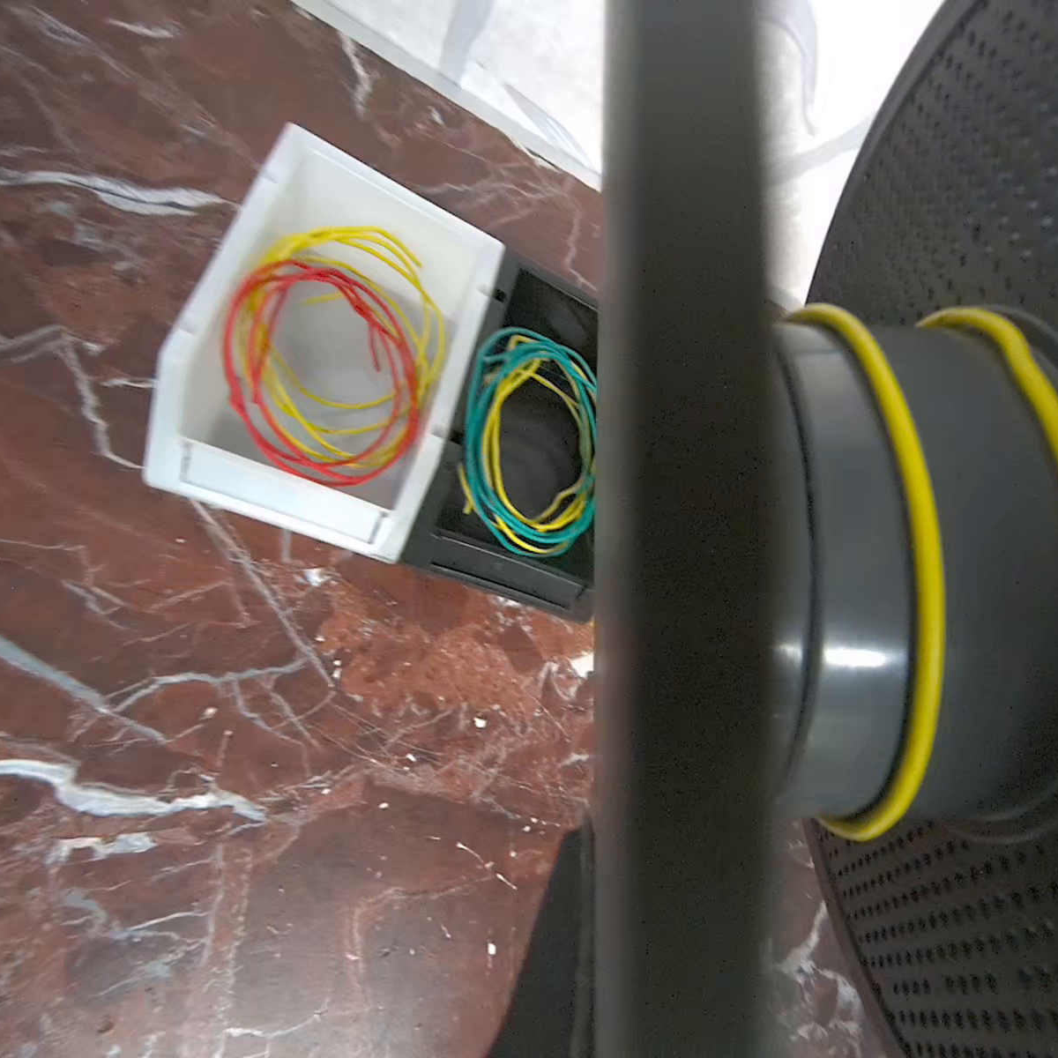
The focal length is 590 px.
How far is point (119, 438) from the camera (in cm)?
30.7
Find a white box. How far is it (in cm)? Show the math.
Pixel: (314, 189)
Endpoints: (261, 520), (377, 173)
Apparent size = √((377 − 261)² + (520 − 173)²) = 366 px
Actual size ≈ 18.5 cm
Depth = focal length × actual size / apparent size = 590 × 18.5 / 366 = 29.8 cm
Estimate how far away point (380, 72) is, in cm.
43.5
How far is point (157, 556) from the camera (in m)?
0.303
